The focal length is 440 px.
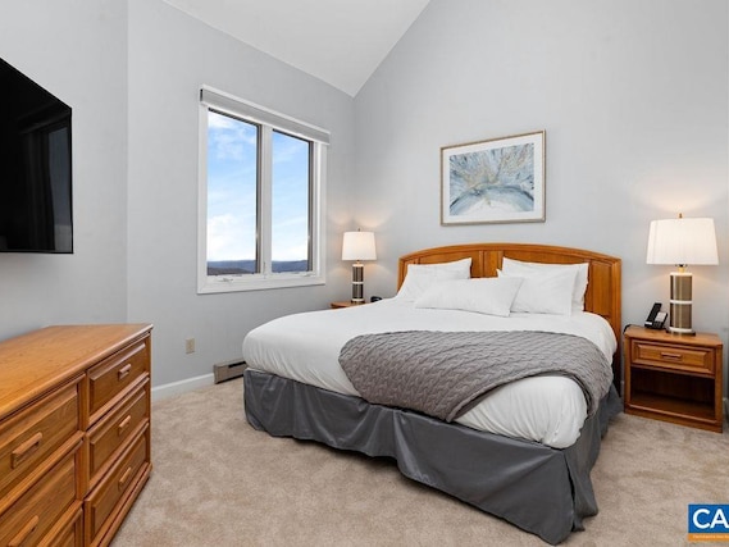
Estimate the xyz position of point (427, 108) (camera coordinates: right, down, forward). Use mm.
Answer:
(616, -1617, 4275)

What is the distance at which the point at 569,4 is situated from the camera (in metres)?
3.48

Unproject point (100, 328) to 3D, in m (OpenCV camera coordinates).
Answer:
(-1.21, 0.25, 2.01)

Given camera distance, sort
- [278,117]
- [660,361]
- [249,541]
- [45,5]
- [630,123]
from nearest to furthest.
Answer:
[249,541], [45,5], [660,361], [630,123], [278,117]

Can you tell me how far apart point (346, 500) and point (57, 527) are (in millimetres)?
1044

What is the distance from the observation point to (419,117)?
433 centimetres

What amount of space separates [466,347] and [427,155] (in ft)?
8.95

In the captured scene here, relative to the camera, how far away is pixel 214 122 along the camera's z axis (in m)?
3.60

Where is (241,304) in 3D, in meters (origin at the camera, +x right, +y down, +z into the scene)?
(-1.05, 0.26, 3.75)

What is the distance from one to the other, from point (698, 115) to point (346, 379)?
9.82 ft

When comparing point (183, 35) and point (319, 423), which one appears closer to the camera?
point (319, 423)

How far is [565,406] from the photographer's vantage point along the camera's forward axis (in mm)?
1586

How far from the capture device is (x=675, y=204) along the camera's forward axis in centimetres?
308

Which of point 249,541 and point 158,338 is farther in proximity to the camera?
point 158,338

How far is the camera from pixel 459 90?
406 centimetres

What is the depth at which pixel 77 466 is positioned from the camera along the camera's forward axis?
1.40 metres

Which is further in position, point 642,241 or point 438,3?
point 438,3

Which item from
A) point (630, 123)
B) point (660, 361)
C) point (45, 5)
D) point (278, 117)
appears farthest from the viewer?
point (278, 117)

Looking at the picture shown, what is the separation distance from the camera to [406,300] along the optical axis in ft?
12.4

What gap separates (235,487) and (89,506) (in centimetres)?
66

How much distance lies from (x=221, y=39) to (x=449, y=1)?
2.14m

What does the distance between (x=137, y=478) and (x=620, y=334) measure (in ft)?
10.6

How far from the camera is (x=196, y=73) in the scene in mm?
3344
